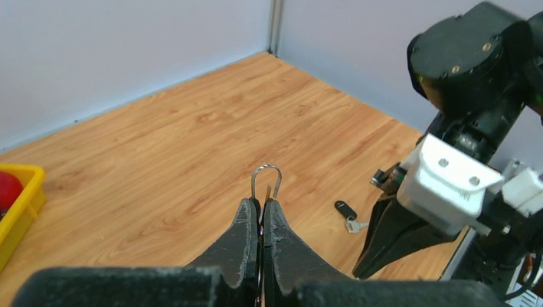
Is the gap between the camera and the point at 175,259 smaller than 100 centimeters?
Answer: Yes.
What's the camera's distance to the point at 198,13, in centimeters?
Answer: It's about 81.5 centimeters away.
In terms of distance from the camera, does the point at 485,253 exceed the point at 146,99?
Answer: No.
